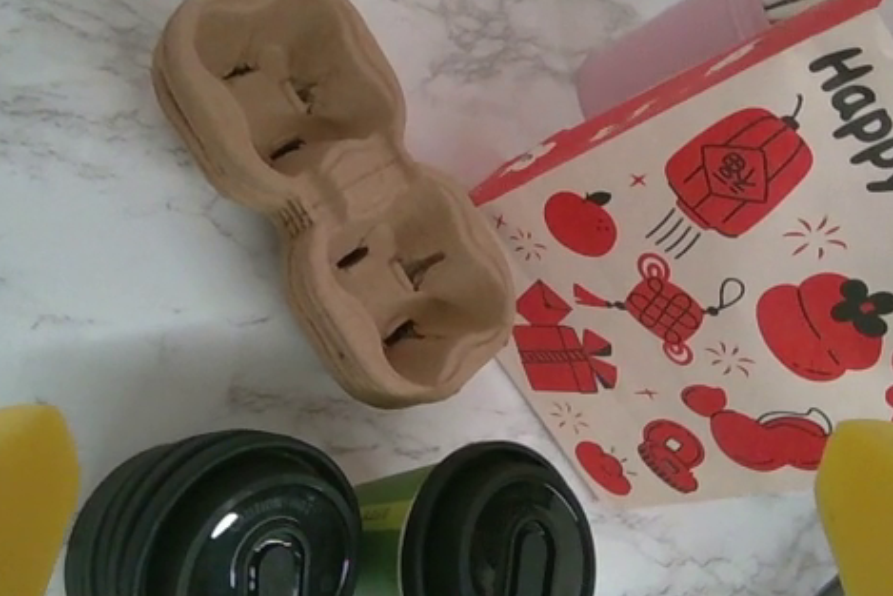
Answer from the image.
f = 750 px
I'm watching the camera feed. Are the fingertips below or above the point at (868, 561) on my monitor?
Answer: above
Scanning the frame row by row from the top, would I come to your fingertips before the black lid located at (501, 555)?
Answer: yes
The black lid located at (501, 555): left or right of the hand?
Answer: right
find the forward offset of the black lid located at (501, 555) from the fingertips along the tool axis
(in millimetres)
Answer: ~106 mm
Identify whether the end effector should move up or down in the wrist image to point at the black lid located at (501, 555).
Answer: down
